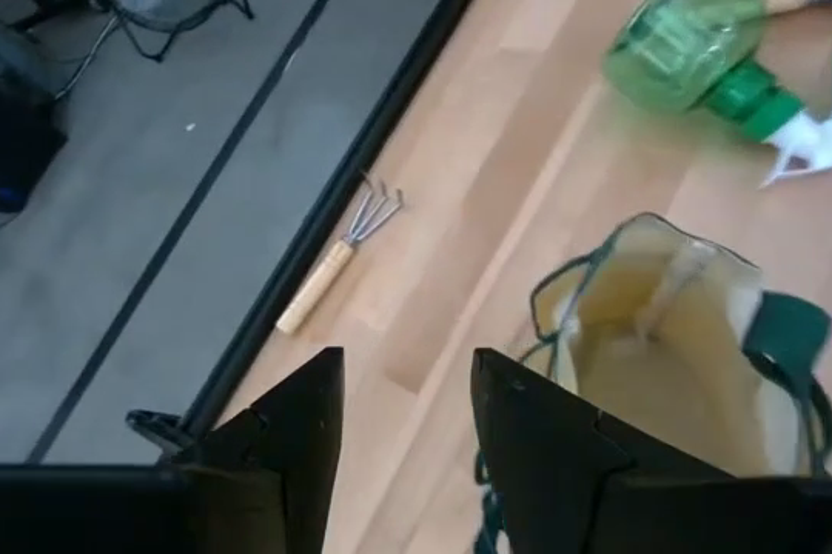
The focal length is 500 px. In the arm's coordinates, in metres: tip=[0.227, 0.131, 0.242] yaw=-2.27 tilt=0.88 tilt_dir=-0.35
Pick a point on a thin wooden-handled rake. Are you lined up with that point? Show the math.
Thin wooden-handled rake: at (381, 205)
Where the gripper would land if lowered vertically: (529, 473)
Offset right in the image ≈ -0.093 m
Offset up in the image ≈ 0.229 m
Image right, in the arm's axes = (cos(yaw), sin(yaw)) = (cos(-2.27), sin(-2.27)) = (-0.644, -0.765)
Image up, in the arm's axes = (-sin(yaw), cos(yaw)) = (0.765, -0.644)
Move = offset right × image right + offset up × image up = -0.093 × (-0.644, -0.765) + 0.229 × (0.765, -0.644) = (0.235, -0.076) m
Target = tip + move = (0.227, 0.131) + (0.235, -0.076) = (0.462, 0.055) m
Distance to move = √(0.235² + (-0.076)²) = 0.247 m
Lined up (within 0.02 m)? 0.247 ≥ 0.02, so no
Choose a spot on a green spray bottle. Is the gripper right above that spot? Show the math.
Green spray bottle: at (680, 63)
Where the gripper would land if lowered vertically: (529, 473)
Offset right in the image ≈ 0.136 m
Offset up in the image ≈ 0.235 m
Image right, in the arm's axes = (cos(yaw), sin(yaw)) = (cos(-2.27), sin(-2.27)) = (-0.644, -0.765)
Image up, in the arm's axes = (-sin(yaw), cos(yaw)) = (0.765, -0.644)
Move = offset right × image right + offset up × image up = 0.136 × (-0.644, -0.765) + 0.235 × (0.765, -0.644) = (0.092, -0.255) m
Target = tip + move = (0.227, 0.131) + (0.092, -0.255) = (0.319, -0.124) m
Distance to move = √(0.092² + (-0.255)²) = 0.271 m
Lined up (within 0.02 m)? 0.271 ≥ 0.02, so no
